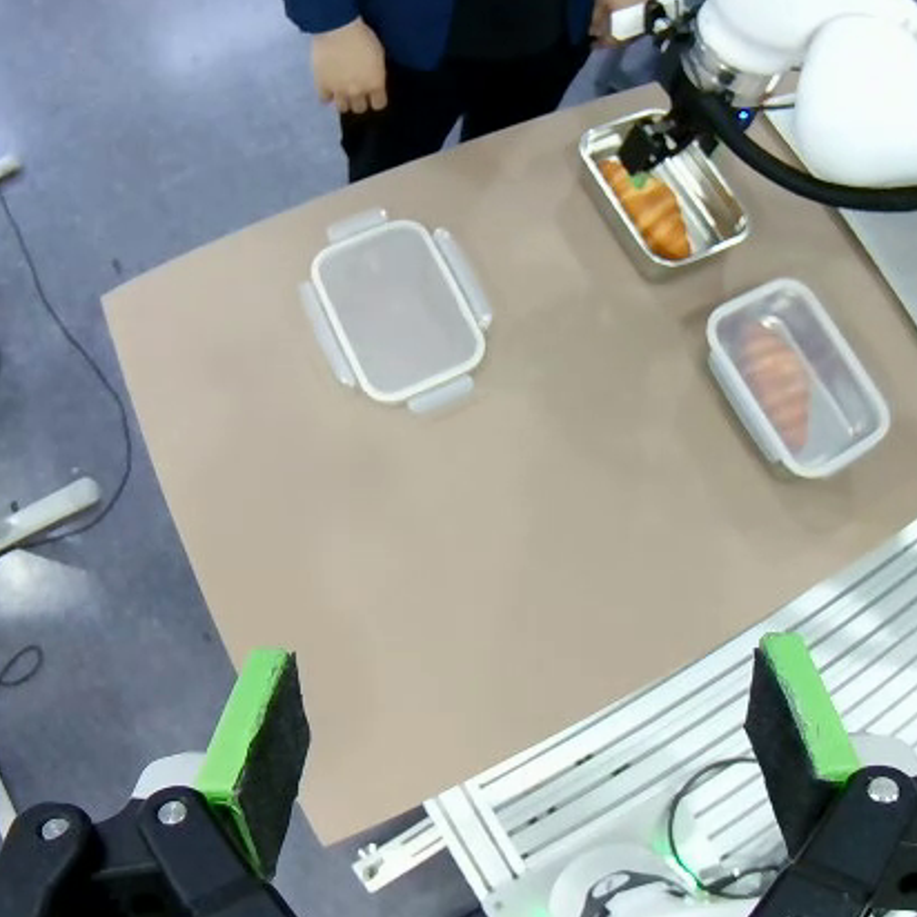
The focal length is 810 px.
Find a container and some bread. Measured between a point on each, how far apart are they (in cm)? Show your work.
Container: pixel (782, 321), depth ≈ 82.1 cm
Bread: pixel (777, 377), depth ≈ 80.5 cm
Offset in the image plane ≈ 6.2 cm
Depth offset = 82.1 − 80.5 = 1.6 cm
Straight-line distance = √(offset in the image plane² + depth offset²) = √(6.2² + 1.6²) = 6.4 cm
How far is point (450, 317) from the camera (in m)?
0.79
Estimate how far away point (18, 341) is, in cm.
167.5
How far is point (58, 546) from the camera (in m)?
1.55
